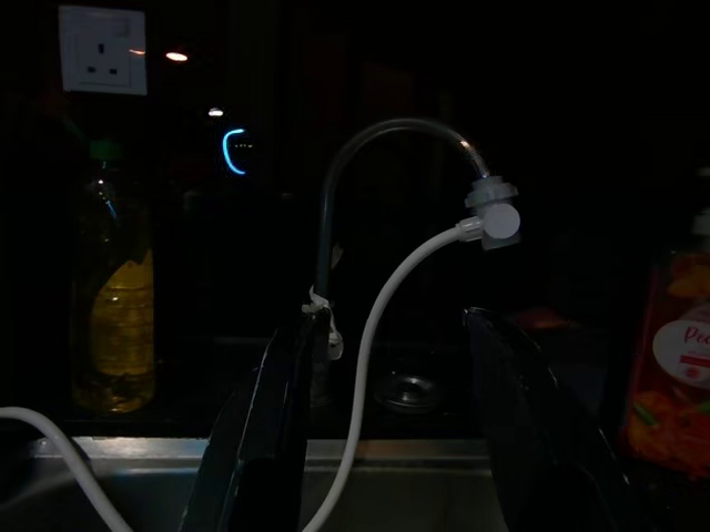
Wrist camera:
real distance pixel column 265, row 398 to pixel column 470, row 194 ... 0.364m.
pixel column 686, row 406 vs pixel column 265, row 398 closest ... Pixel column 265, row 398.
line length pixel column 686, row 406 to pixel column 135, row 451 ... 0.527m.
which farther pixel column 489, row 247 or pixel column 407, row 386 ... Pixel column 407, row 386.
